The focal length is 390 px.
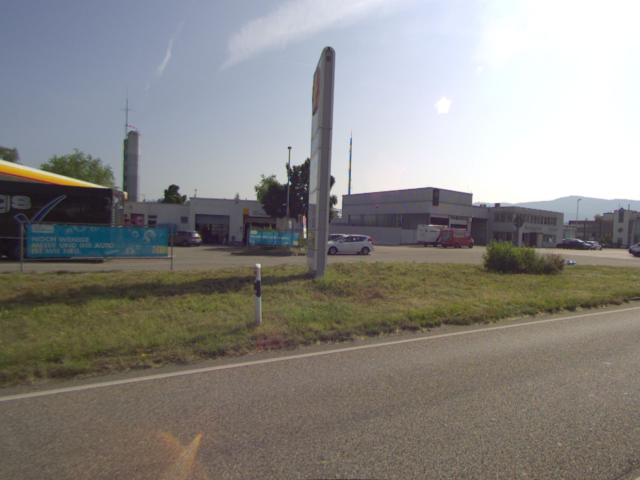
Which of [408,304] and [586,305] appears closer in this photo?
[408,304]

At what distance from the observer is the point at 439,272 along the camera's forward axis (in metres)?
13.9

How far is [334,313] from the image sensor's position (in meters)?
7.04

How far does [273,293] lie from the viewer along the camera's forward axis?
9.09 m

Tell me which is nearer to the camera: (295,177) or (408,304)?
(408,304)

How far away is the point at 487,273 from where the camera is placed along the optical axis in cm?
1469

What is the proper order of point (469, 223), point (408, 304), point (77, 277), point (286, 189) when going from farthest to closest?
1. point (469, 223)
2. point (286, 189)
3. point (77, 277)
4. point (408, 304)

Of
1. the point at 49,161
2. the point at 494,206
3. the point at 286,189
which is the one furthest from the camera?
the point at 49,161

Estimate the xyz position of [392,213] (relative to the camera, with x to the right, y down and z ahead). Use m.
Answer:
(12.39, -4.37, 66.20)

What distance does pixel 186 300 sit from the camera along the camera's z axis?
27.1ft

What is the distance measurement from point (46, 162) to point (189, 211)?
51652 mm

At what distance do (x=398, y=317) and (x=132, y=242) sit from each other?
34.7 feet

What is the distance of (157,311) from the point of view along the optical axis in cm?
706

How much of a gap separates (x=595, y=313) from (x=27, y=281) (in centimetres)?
1304

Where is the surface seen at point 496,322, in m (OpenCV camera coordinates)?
(3.51, 1.57, 7.60)

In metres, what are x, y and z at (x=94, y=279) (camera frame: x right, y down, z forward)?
(-5.70, 0.97, 10.38)

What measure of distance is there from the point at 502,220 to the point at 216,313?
221ft

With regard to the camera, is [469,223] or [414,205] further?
[469,223]

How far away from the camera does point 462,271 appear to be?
48.5ft

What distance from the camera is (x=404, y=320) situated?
282 inches

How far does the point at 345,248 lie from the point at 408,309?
23.3 meters

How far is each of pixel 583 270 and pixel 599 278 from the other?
2.32 m

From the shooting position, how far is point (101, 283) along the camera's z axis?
9.68 metres
